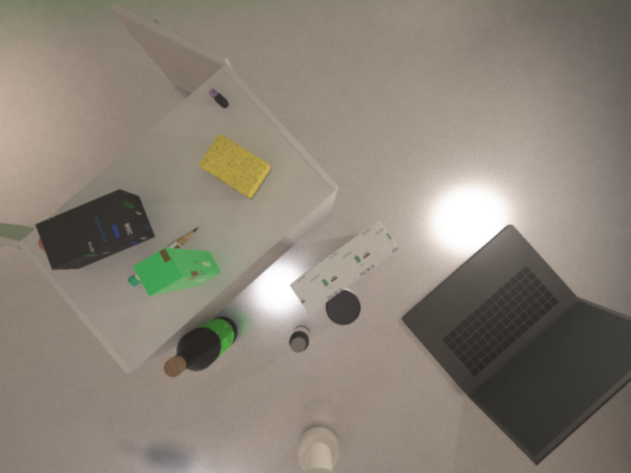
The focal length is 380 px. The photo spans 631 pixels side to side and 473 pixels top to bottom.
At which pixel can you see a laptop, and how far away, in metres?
[524, 344], 0.888 metres

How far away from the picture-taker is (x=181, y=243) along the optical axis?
0.623m

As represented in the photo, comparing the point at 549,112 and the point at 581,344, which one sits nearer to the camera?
the point at 581,344

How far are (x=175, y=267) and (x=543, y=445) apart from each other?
0.710m

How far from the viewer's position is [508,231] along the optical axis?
2.969 ft

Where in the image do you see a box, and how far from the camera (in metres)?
[343, 266], 0.611 metres

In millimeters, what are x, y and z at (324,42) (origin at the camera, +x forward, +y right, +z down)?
(952, 23, -482)

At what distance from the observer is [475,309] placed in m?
0.894

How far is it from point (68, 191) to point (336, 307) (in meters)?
0.713

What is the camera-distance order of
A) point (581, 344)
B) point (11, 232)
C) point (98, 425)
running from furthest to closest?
point (98, 425), point (581, 344), point (11, 232)

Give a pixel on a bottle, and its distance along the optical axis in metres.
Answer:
(202, 346), 0.696 metres

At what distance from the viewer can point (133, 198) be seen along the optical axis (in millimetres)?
616

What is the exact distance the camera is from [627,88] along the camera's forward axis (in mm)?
935

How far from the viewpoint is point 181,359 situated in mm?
621

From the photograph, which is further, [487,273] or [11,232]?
[487,273]

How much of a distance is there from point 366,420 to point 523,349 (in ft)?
1.303

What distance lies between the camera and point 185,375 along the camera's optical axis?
90.5 centimetres

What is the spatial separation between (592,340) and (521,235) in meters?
0.260

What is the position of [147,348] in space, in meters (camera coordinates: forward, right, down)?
(0.627, -0.275, 0.184)

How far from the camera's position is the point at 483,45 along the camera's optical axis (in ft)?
3.106
